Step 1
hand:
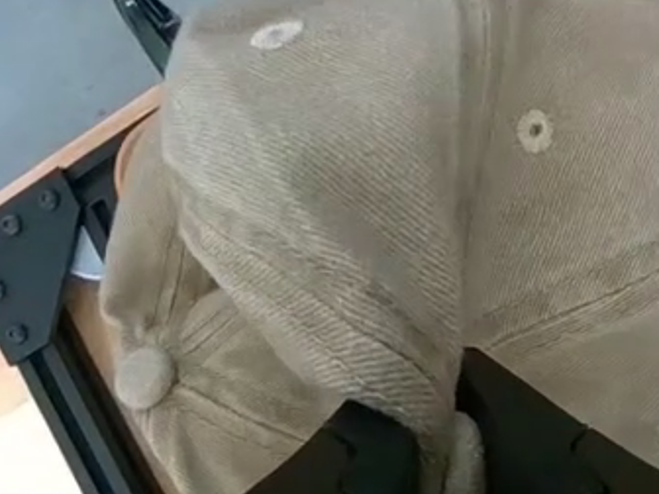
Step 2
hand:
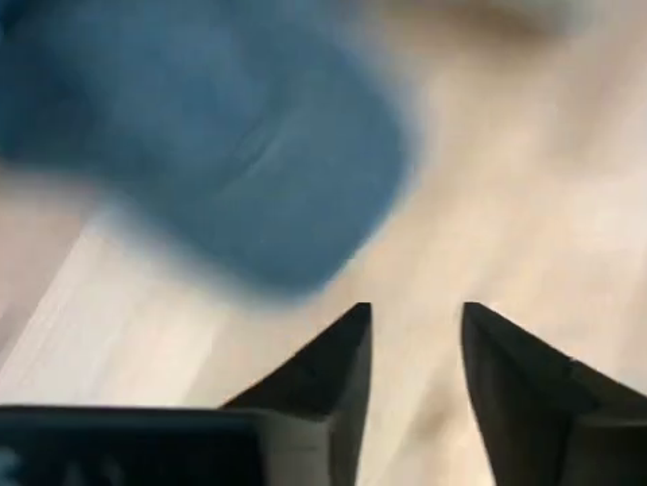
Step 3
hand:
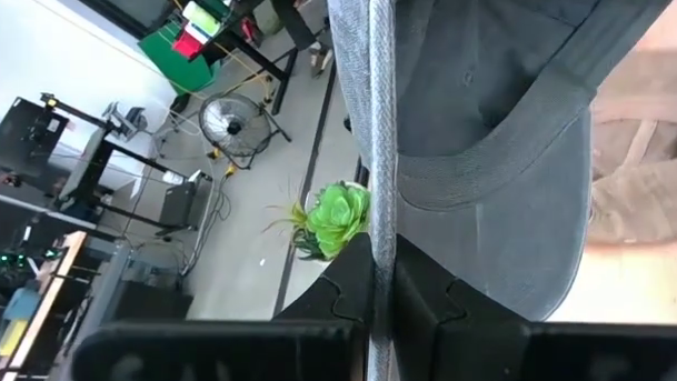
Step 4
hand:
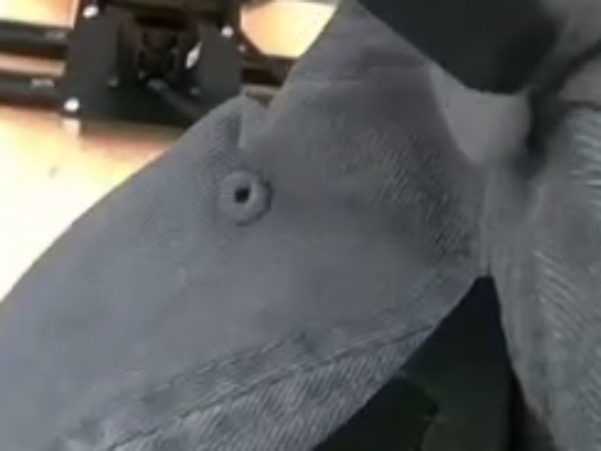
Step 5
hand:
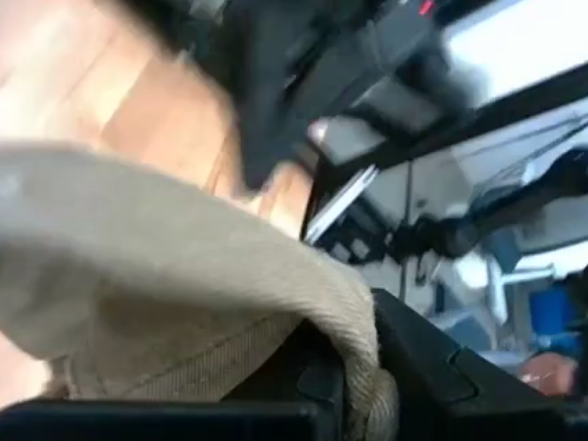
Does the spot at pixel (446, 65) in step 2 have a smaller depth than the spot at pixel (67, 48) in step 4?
Yes
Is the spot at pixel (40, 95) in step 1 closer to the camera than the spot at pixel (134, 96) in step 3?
Yes
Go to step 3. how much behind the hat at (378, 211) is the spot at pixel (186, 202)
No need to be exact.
About 3031 mm
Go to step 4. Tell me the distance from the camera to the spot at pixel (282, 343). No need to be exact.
About 101 mm
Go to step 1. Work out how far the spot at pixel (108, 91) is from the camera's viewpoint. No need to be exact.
About 1221 mm
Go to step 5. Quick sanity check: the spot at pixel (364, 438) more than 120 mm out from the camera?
No
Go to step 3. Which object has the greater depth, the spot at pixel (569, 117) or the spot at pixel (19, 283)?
The spot at pixel (19, 283)
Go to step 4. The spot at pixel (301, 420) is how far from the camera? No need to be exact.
About 98 mm
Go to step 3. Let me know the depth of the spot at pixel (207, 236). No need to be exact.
About 2983 mm
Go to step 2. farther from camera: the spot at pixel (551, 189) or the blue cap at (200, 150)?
The spot at pixel (551, 189)
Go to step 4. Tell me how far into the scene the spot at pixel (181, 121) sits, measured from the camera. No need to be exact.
About 615 mm
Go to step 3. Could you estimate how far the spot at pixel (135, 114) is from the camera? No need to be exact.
About 4266 mm
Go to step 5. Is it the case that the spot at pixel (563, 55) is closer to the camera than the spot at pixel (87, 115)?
No
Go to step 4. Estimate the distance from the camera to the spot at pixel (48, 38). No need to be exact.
About 644 mm
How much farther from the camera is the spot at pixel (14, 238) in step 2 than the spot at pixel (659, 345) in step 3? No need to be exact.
222 mm
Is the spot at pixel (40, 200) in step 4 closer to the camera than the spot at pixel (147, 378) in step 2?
No
